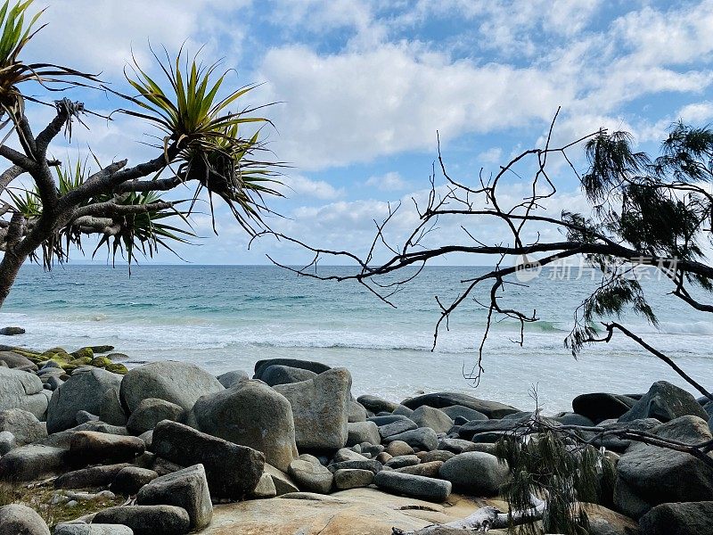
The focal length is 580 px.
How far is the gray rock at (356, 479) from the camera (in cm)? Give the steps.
Endpoints: (333, 480), (374, 478)
Physical size ≈ 39.7 cm
Size in the image = √((374 - 333)² + (480 - 478)²) = 41 px
Depth = focal length × physical size / size in the image = 580 × 39.7 / 41 = 561.6 cm
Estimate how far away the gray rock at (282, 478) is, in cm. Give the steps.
Endpoints: (265, 463), (290, 492)
Physical size ≈ 33.9 cm
Size in the image = √((290 - 265)² + (492 - 463)²) = 38 px
Depth = focal length × physical size / size in the image = 580 × 33.9 / 38 = 517.4 cm
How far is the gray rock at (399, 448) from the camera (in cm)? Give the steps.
Endpoints: (385, 450), (411, 447)
Physical size ≈ 34.6 cm
Size in the image = √((411 - 385)² + (450 - 447)²) = 26 px
Depth = focal length × physical size / size in the image = 580 × 34.6 / 26 = 771.8 cm
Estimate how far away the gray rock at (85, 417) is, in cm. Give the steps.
Endpoints: (75, 421), (98, 417)
Physical size ≈ 26.8 cm
Size in the image = √((98 - 75)² + (421 - 417)²) = 23 px
Depth = focal length × physical size / size in the image = 580 × 26.8 / 23 = 675.8 cm
